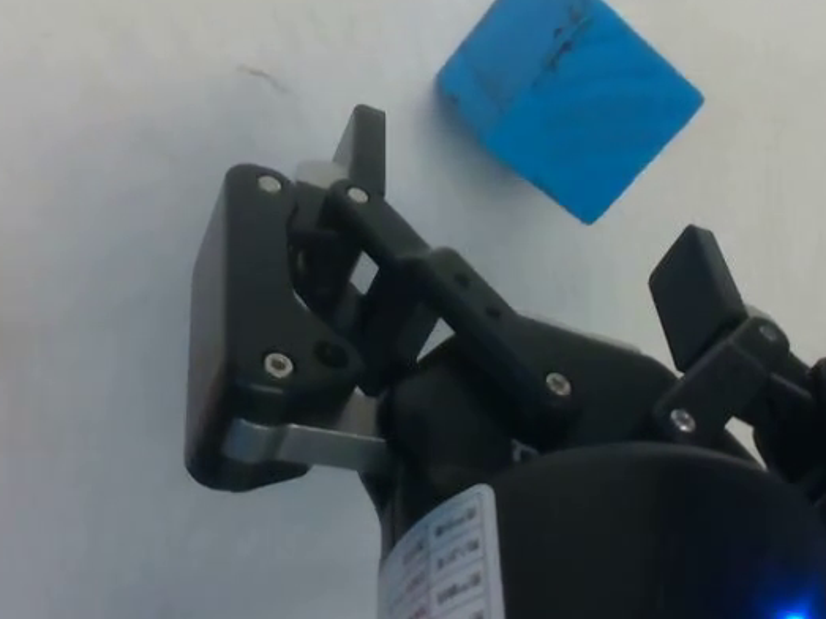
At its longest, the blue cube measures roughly 6.7 cm.
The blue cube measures 4.8 cm across.
